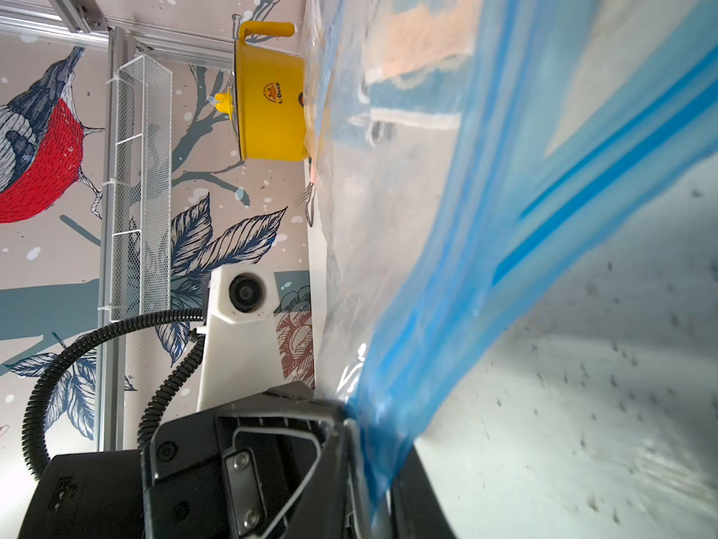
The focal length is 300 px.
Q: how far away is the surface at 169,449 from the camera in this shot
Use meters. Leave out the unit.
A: 0.138
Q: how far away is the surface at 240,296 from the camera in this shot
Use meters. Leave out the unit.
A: 0.181
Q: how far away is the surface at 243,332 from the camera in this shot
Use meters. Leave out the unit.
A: 0.178
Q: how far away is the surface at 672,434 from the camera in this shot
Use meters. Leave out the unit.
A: 0.075
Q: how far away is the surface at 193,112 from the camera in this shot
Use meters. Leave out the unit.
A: 0.674
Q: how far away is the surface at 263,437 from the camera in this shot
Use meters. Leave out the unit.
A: 0.141
